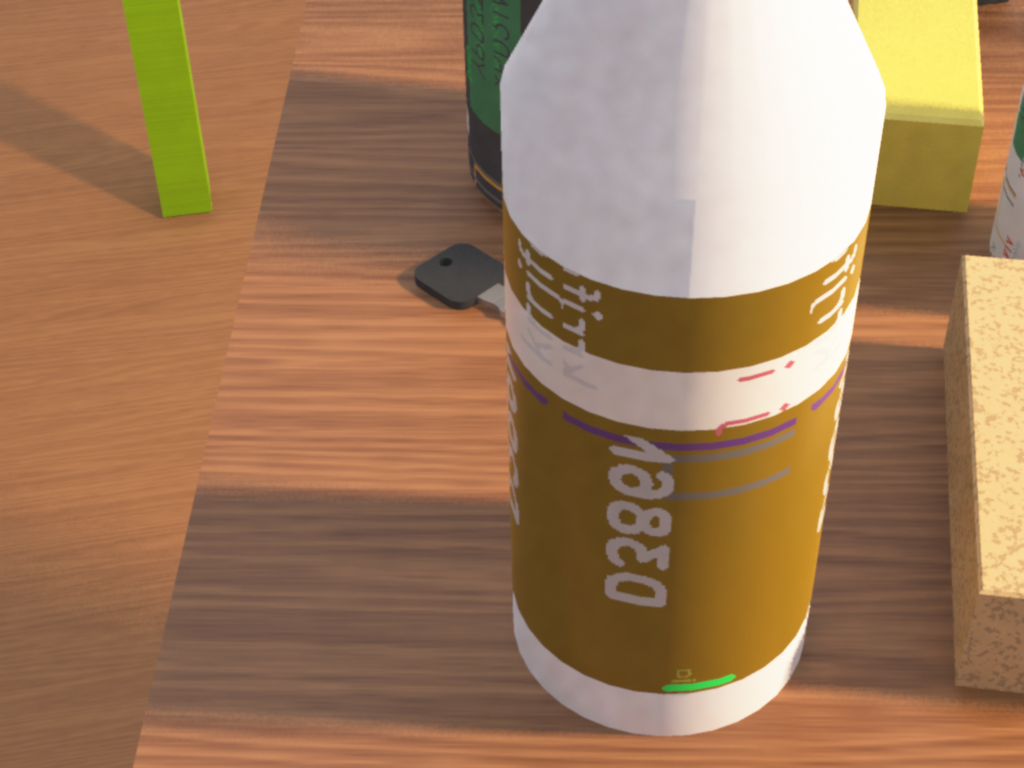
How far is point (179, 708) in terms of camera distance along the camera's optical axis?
0.386 metres

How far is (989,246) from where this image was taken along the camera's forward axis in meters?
0.505

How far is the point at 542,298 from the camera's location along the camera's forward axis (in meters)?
0.312

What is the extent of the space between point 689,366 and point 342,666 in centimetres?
13.2

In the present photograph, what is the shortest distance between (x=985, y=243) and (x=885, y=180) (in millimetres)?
35

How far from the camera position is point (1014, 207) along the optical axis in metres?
0.473

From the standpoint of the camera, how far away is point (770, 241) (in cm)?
28.9

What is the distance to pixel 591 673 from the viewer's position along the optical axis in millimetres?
371

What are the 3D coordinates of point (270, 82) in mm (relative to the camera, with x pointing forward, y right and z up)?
(1953, -273, 341)

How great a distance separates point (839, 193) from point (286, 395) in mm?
209

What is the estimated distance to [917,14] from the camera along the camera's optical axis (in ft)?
1.767

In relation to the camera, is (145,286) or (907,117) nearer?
(907,117)

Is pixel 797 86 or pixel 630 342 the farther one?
pixel 630 342

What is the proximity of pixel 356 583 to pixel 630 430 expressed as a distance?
118mm

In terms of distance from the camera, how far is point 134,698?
1.315m

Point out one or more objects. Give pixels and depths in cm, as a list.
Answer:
- block [926, 100]: 50.3 cm

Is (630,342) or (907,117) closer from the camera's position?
(630,342)

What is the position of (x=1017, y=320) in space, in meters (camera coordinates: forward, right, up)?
(0.430, 0.126, 0.016)
